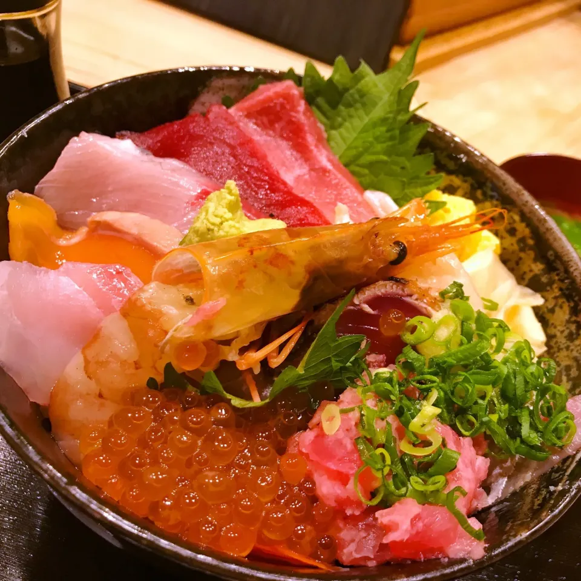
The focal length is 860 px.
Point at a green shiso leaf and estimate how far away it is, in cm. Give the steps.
Position in the image: (374, 124)
Edge pixels: (335, 60), (417, 196)
Size in the image = sqrt((417 - 335)^2 + (196 - 60)^2) = 159 px
Real size ≈ 5.1 cm
Depth = focal length * real size / size in the image = 860 * 5.1 / 159 = 27.6 cm
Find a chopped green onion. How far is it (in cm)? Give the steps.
Position in the image: (461, 514)
Edge pixels: (449, 491), (477, 540)
Size in the image = sqrt((477 - 449)^2 + (540 - 491)^2) = 56 px
Real size ≈ 1.2 cm
Depth = focal length * real size / size in the image = 860 * 1.2 / 56 = 18.4 cm
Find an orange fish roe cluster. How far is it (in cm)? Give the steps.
Position in the image: (212, 470)
Edge pixels: (85, 430), (332, 510)
Size in the image = sqrt((332 - 85)^2 + (510 - 430)^2) = 260 px
Real size ≈ 5.5 cm
Depth = focal length * real size / size in the image = 860 * 5.5 / 260 = 18.2 cm
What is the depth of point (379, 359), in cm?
20.5
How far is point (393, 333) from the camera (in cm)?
20.5
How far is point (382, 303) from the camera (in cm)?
20.8
